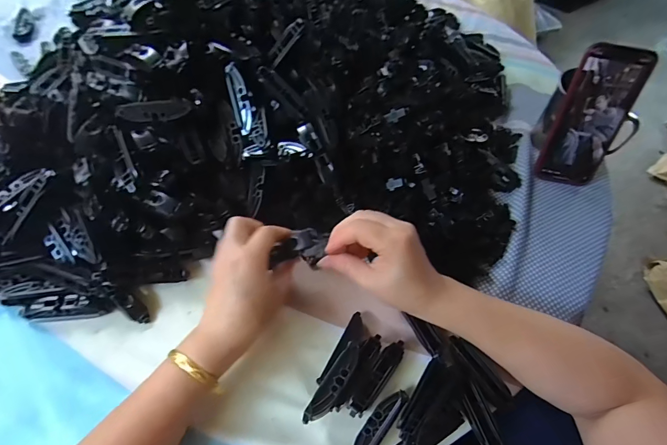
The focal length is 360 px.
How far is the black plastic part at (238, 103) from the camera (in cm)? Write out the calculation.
Edge pixels: (230, 63), (248, 134)
Actual size across the line of sight ≈ 8.2 cm
Apparent size = √((248 - 230)² + (134 - 63)²) = 73 px
Distance = focal length · actual size / apparent size = 360 · 8.2 / 73 = 40.4 cm
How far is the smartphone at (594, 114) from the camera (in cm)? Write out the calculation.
Edge pixels: (626, 45), (557, 181)
Actual size across the line of sight ≈ 18.6 cm
Apparent size = √((626 - 557)² + (181 - 45)²) = 153 px
Distance = focal length · actual size / apparent size = 360 · 18.6 / 153 = 43.8 cm
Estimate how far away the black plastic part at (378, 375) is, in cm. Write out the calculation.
Edge pixels: (399, 341), (350, 415)
Actual size across the line of sight ≈ 8.3 cm
Apparent size = √((399 - 350)² + (415 - 341)²) = 89 px
Distance = focal length · actual size / apparent size = 360 · 8.3 / 89 = 33.6 cm
